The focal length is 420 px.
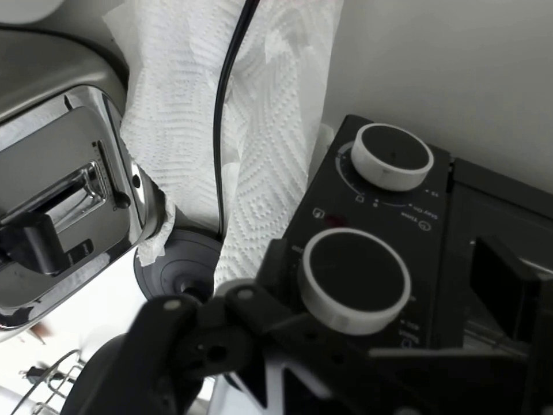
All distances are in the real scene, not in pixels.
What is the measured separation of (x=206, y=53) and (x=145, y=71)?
43 mm

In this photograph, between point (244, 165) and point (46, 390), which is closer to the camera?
point (244, 165)

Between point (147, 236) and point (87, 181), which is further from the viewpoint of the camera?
point (147, 236)

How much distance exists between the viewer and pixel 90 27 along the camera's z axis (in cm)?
31.8

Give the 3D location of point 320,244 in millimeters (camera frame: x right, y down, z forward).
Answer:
(17, 14, 162)

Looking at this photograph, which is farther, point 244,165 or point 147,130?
point 147,130

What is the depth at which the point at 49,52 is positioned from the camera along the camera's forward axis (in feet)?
0.973

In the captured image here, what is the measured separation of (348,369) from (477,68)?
232 millimetres

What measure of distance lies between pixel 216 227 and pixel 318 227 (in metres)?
0.208

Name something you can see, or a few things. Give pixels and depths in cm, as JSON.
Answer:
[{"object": "top knob", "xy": [355, 281], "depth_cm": 15.3}]

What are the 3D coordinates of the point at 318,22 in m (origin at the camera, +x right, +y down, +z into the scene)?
(0.022, -0.097, 0.221)

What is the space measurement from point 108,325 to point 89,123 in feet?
1.092

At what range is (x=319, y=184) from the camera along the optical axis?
214 mm

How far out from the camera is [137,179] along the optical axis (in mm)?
339

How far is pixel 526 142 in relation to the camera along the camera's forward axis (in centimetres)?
26.2

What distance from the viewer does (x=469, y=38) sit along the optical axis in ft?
0.799

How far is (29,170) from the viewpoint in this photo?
0.862ft

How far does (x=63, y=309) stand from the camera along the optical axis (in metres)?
0.551
